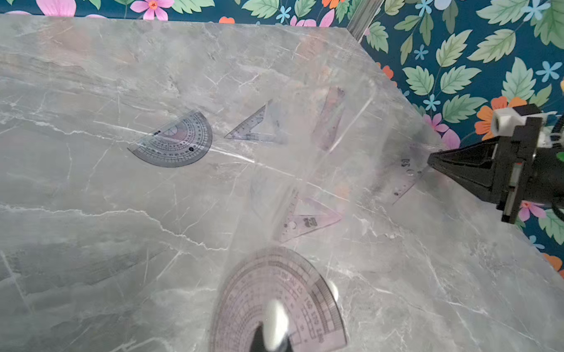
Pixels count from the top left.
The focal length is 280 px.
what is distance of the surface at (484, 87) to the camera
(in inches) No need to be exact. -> 21 inches
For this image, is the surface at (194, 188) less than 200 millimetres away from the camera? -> No
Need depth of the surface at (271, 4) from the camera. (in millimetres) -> 534 millimetres
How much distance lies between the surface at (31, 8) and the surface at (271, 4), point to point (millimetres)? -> 367 millimetres
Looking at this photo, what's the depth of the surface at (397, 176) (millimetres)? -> 432 millimetres
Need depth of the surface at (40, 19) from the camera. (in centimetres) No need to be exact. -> 34 centimetres
